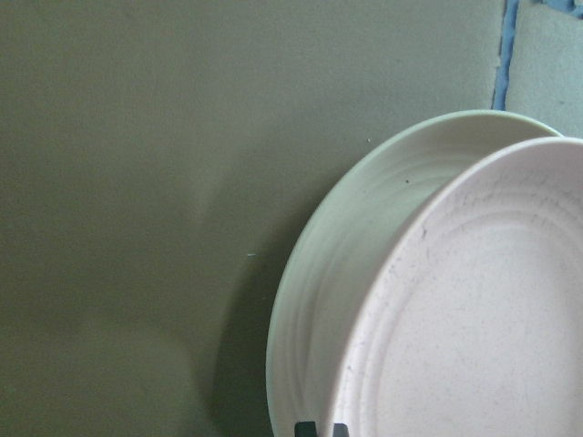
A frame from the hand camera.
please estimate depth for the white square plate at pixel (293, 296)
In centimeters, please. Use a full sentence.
I can't find the white square plate in this picture.
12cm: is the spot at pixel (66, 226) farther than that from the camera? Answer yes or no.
Yes
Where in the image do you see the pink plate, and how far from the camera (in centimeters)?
(473, 320), 20.5cm
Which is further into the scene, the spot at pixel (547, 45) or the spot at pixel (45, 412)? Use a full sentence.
Seen from the camera, of the spot at pixel (547, 45) and the spot at pixel (45, 412) the further one is the spot at pixel (547, 45).
